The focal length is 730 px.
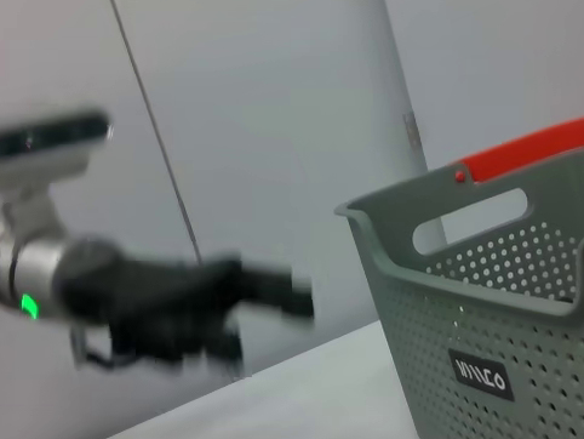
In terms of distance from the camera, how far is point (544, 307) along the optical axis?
329mm

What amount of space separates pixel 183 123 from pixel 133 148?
64 mm

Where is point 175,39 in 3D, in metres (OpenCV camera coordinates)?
(-0.131, -0.201, 0.832)

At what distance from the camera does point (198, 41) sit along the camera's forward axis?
840mm

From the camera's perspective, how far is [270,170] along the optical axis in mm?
886

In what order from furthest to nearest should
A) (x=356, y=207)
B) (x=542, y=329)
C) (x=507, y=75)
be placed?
(x=507, y=75) → (x=356, y=207) → (x=542, y=329)

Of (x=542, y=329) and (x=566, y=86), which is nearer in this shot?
(x=542, y=329)

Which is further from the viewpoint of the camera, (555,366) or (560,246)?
(560,246)

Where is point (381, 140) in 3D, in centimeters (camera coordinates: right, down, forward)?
(11.2, -10.0, 92.5)

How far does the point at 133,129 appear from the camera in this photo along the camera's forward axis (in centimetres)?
82.8

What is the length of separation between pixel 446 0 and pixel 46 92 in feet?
1.43

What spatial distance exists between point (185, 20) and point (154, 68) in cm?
6.5

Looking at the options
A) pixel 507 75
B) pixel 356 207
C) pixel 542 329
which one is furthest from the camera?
pixel 507 75

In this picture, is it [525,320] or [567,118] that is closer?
[525,320]

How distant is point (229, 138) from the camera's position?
865 mm

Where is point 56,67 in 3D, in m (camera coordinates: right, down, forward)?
(-0.251, -0.162, 0.795)

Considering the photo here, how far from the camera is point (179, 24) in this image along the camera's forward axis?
83.2cm

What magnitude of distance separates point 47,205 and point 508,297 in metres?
0.32

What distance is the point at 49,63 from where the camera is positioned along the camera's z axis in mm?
792

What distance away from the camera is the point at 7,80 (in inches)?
30.75

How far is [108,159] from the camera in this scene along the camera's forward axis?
0.82 m

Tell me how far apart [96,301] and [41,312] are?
0.171 feet
